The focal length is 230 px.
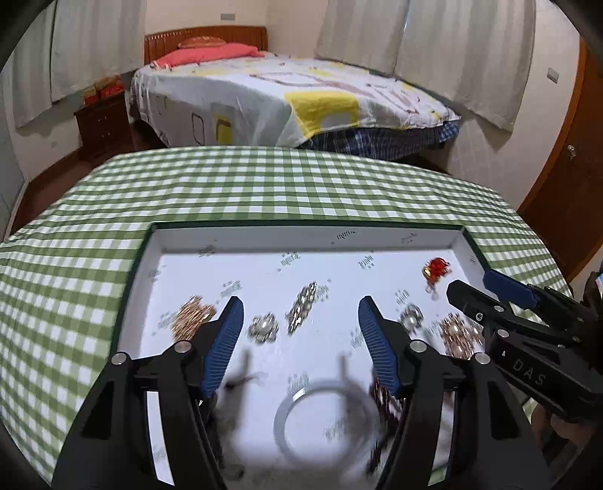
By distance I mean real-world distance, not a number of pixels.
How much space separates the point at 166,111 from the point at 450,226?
1157 millimetres

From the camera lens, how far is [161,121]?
3.055ft

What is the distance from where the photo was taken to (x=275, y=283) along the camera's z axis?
19.0 centimetres

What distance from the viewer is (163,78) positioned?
2.583 ft

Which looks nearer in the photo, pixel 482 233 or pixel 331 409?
pixel 331 409

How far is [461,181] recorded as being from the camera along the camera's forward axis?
436 mm

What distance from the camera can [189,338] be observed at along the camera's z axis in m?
0.145

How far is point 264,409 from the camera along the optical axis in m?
0.122

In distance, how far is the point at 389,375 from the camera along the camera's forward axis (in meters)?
0.071

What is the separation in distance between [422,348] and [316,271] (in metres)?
0.136

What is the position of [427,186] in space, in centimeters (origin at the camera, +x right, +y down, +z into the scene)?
(23.5, -10.6, 37.7)

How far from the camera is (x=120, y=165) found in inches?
12.95

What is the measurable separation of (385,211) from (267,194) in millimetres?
157

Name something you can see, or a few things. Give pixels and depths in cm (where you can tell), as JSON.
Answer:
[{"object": "crystal bar brooch", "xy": [306, 306], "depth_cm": 17.9}, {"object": "silver bangle", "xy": [324, 415]}, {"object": "gold brooch", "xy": [192, 316], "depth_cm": 15.7}]

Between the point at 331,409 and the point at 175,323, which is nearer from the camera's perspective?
the point at 331,409

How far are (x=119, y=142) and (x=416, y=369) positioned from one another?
218.8 centimetres

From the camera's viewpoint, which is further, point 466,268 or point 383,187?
point 383,187

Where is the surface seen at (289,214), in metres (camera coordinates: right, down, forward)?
(-0.014, -0.033, 0.258)
